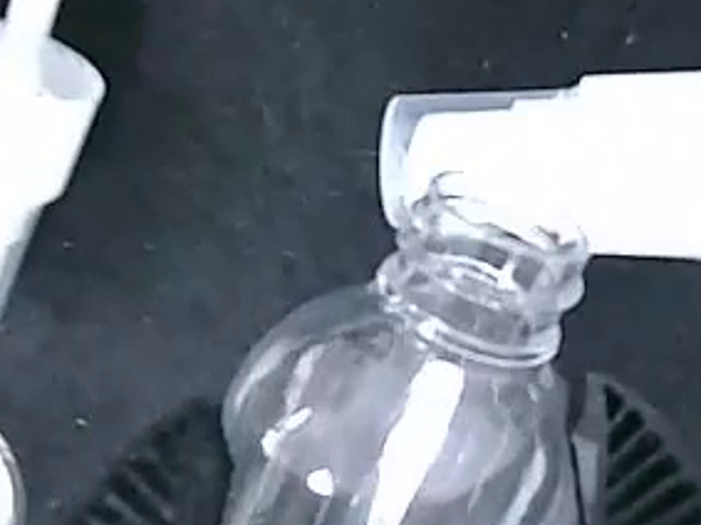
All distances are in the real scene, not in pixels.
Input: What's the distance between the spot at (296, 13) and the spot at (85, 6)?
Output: 1.2 inches
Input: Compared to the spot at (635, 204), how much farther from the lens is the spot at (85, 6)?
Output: 0.9 inches
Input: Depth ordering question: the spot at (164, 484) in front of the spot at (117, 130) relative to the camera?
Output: yes
